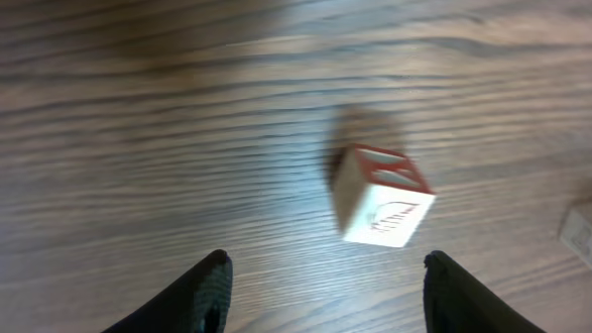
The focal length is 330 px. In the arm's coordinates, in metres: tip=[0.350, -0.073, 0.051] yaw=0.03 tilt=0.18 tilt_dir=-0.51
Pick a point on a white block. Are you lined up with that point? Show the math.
White block: pixel (384, 196)
Spot straight below the gripper: (301, 158)
Error right in the image ≈ 0.029 m
Error up in the image ≈ -0.001 m
Image right, in the arm's axes = (cos(yaw), sin(yaw)) = (cos(0.03), sin(0.03)) = (1.000, 0.030)
Image up, in the arm's axes = (-sin(yaw), cos(yaw)) = (-0.030, 1.000)
Move = error right × image right + error up × image up = 0.029 × (1.000, 0.030) + (-0.001) × (-0.030, 1.000) = (0.029, 0.000) m
Target = tip + move = (0.350, -0.073) + (0.029, 0.000) = (0.379, -0.073) m
Distance to move = √(0.029² + 0.000²) = 0.029 m
Lined up (within 0.02 m)? 0.029 ≥ 0.02, so no
